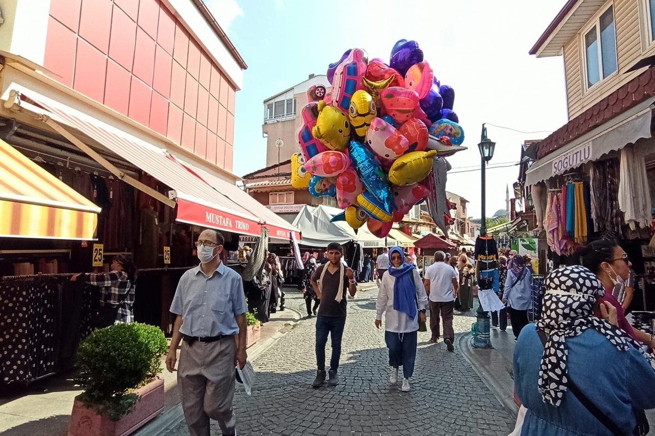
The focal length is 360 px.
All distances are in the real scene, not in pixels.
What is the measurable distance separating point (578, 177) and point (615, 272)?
3174 mm

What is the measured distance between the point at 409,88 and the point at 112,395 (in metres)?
4.94

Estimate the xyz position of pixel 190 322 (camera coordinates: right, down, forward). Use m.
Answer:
(-1.22, 0.94, 3.21)

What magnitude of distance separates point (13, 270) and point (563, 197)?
304 inches

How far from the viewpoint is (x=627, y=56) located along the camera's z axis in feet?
27.7

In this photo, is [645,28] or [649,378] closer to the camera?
[649,378]

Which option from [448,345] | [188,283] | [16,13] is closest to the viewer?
[188,283]

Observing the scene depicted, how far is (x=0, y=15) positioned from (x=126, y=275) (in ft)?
11.8

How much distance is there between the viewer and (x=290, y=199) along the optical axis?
23.8 metres

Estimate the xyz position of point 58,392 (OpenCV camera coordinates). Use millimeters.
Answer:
(-3426, 2222, 4570)

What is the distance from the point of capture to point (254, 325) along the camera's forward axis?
732 cm

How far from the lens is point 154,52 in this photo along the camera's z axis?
24.7 ft

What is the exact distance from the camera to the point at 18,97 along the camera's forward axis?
13.9 ft

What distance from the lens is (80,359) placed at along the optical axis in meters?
3.45

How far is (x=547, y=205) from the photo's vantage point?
589 cm

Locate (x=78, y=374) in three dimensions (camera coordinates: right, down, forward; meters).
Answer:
(-2.44, 1.54, 3.52)

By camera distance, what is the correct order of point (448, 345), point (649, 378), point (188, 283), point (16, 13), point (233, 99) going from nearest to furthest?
point (649, 378), point (188, 283), point (16, 13), point (448, 345), point (233, 99)

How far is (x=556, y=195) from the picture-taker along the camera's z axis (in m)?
5.63

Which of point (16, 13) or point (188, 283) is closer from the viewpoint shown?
point (188, 283)

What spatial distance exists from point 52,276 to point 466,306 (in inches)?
435

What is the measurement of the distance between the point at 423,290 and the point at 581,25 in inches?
393

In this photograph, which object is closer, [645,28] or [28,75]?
[28,75]

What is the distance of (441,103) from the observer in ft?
17.4
